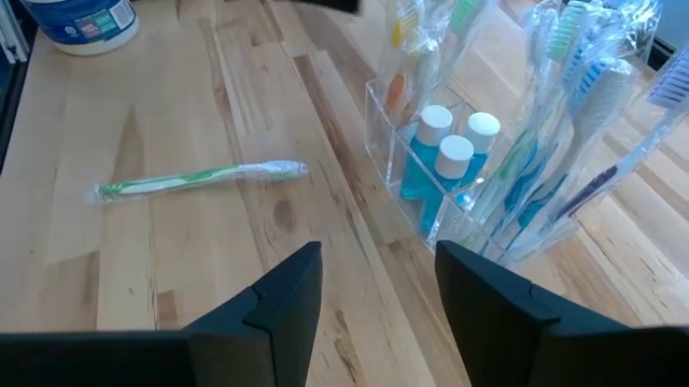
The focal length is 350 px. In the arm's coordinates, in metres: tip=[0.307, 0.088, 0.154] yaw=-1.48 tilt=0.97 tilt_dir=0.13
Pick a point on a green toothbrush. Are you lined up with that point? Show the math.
Green toothbrush: pixel (199, 180)
Where the gripper would land, going straight down: (382, 353)
Offset right in the image ≈ -0.160 m
Offset up in the image ≈ 0.146 m
Image right, in the arm's axes = (cos(yaw), sin(yaw)) = (cos(-1.48), sin(-1.48)) = (0.091, -0.996)
Image up, in the arm's axes = (-sin(yaw), cos(yaw)) = (0.996, 0.091)
Move = offset right × image right + offset up × image up = -0.160 × (0.091, -0.996) + 0.146 × (0.996, 0.091) = (0.131, 0.173) m
Goal = tip + move = (0.307, 0.088) + (0.131, 0.173) = (0.438, 0.261) m
Length of the move = √(0.131² + 0.173²) = 0.217 m
Lined up (within 0.02 m)? 0.217 ≥ 0.02, so no
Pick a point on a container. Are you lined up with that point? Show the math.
Container: pixel (473, 171)
Where the gripper would land, going straight down: (382, 353)
Offset right in the image ≈ 0.068 m
Offset up in the image ≈ 0.104 m
Image right, in the arm's axes = (cos(yaw), sin(yaw)) = (cos(-1.48), sin(-1.48)) = (0.091, -0.996)
Image up, in the arm's axes = (-sin(yaw), cos(yaw)) = (0.996, 0.091)
Move = offset right × image right + offset up × image up = 0.068 × (0.091, -0.996) + 0.104 × (0.996, 0.091) = (0.110, -0.058) m
Goal = tip + move = (0.307, 0.088) + (0.110, -0.058) = (0.417, 0.030) m
Length of the move = √(0.110² + (-0.058)²) = 0.124 m
Lined up (within 0.02 m)? 0.124 ≥ 0.02, so no
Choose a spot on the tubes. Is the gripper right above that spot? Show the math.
Tubes: pixel (447, 151)
Where the gripper would land, going straight down: (382, 353)
Offset right in the image ≈ 0.047 m
Offset up in the image ≈ 0.105 m
Image right, in the arm's axes = (cos(yaw), sin(yaw)) = (cos(-1.48), sin(-1.48)) = (0.091, -0.996)
Image up, in the arm's axes = (-sin(yaw), cos(yaw)) = (0.996, 0.091)
Move = offset right × image right + offset up × image up = 0.047 × (0.091, -0.996) + 0.105 × (0.996, 0.091) = (0.109, -0.037) m
Goal = tip + move = (0.307, 0.088) + (0.109, -0.037) = (0.416, 0.051) m
Length of the move = √(0.109² + (-0.037)²) = 0.115 m
Lined up (within 0.02 m)? 0.115 ≥ 0.02, so no
